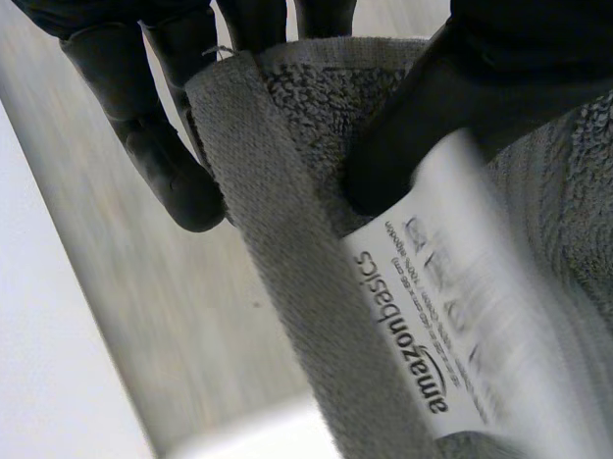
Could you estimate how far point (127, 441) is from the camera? 50.5 centimetres
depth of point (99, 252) 55.0 centimetres
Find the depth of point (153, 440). 55.9 centimetres
